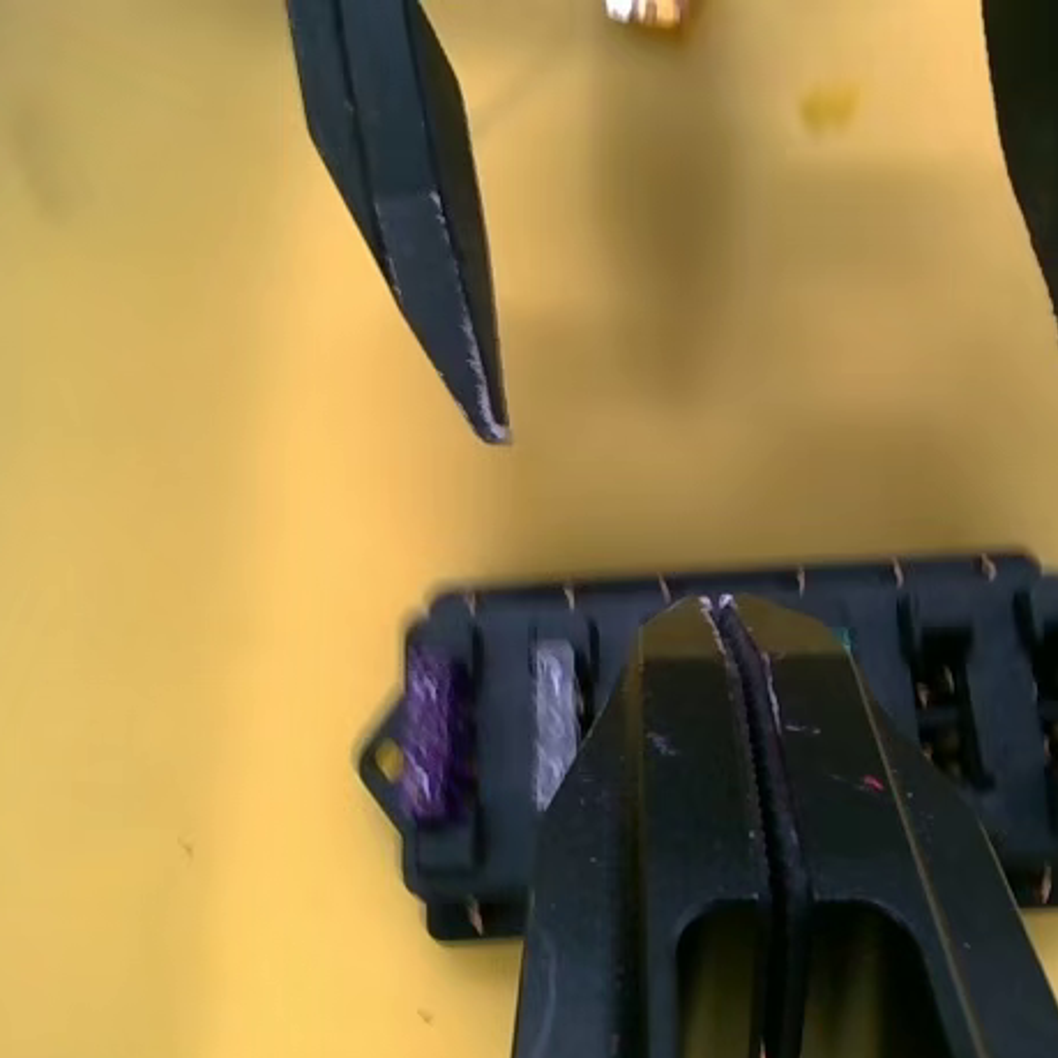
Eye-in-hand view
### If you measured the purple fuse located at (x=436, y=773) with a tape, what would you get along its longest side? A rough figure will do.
2 centimetres or so.

